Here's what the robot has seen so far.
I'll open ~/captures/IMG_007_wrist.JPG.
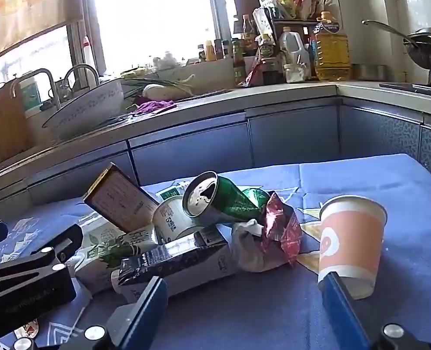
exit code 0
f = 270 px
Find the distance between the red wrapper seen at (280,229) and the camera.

~0.262 m

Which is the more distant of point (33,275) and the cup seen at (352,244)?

The cup seen at (352,244)

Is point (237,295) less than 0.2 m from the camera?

No

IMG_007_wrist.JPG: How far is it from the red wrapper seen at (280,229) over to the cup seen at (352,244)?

~0.079 m

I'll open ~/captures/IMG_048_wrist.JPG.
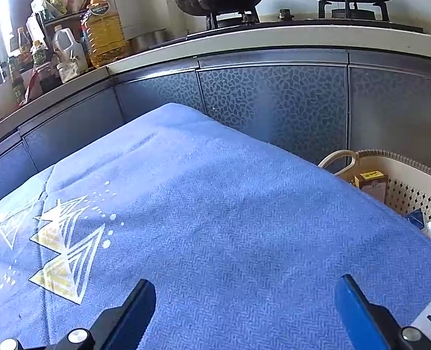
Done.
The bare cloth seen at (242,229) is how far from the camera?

~0.178 m

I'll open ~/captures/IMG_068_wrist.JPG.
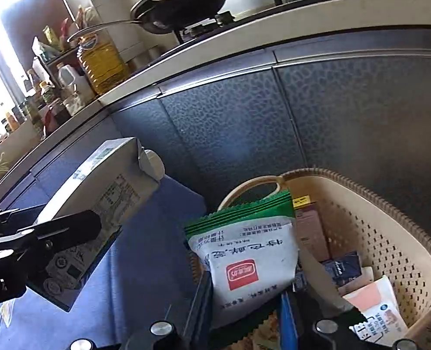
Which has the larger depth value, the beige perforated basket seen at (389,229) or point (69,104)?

Point (69,104)

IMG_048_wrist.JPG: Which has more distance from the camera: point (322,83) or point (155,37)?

Point (155,37)

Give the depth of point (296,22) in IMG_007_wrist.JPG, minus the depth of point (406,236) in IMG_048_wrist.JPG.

0.991 m

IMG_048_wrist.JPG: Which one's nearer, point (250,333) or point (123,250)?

Point (250,333)

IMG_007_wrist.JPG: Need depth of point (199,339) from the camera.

~0.213 m

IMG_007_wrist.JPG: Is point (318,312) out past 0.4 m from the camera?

No

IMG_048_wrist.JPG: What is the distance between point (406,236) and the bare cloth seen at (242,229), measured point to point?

~0.113 m

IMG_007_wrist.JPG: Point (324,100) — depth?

~0.907 m

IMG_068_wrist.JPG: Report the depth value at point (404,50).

~0.250 m

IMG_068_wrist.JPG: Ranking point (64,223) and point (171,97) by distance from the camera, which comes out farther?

Point (171,97)

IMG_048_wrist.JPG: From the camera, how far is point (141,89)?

~0.817 m

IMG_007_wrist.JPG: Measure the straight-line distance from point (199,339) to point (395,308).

~0.186 m

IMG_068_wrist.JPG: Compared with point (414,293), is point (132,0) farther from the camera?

Yes

